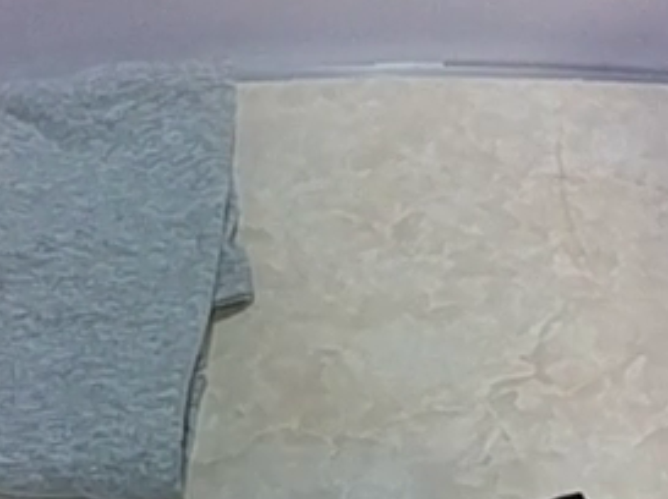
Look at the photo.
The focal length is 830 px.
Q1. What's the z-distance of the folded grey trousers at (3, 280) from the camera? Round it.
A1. 15 inches.

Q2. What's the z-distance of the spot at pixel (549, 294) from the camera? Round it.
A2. 15 inches.

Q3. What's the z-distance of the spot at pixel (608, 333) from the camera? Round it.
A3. 15 inches.

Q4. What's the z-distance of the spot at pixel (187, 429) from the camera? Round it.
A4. 13 inches.

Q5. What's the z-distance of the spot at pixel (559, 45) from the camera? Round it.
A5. 20 inches.

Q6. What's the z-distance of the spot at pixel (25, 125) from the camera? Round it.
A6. 18 inches.

